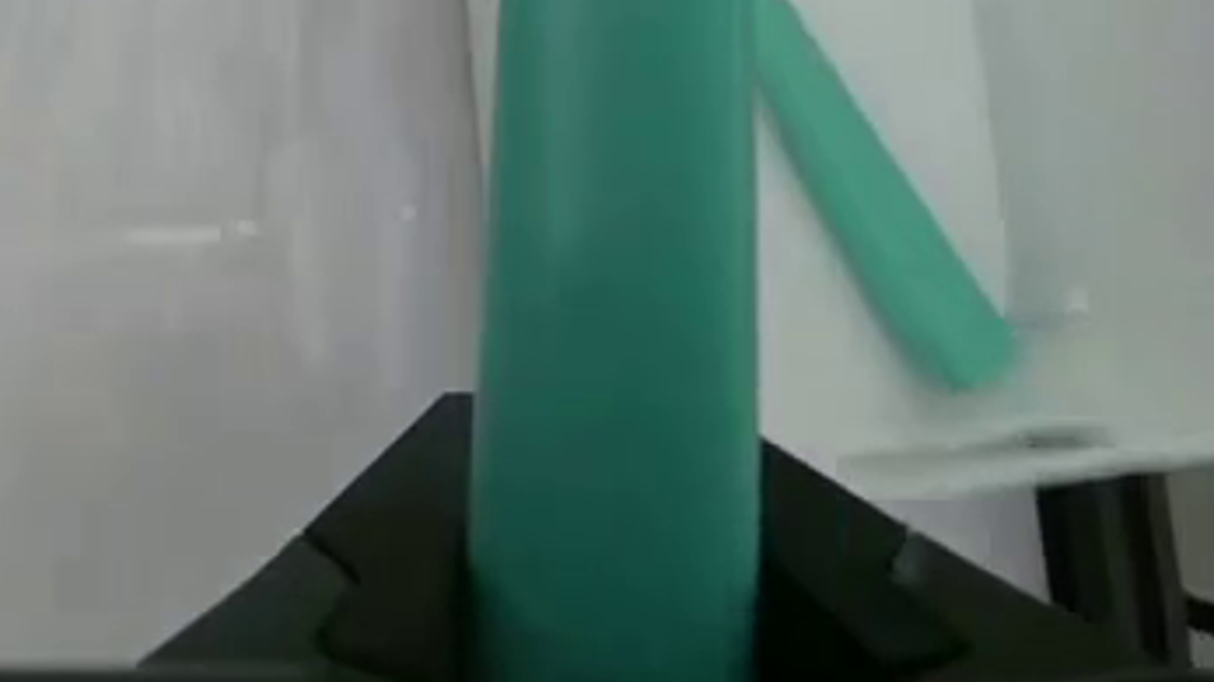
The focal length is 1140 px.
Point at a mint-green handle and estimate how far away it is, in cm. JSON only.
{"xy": [946, 323], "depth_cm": 23.9}
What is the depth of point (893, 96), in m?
0.261
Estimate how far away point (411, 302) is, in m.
0.237
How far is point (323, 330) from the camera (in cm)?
23.3
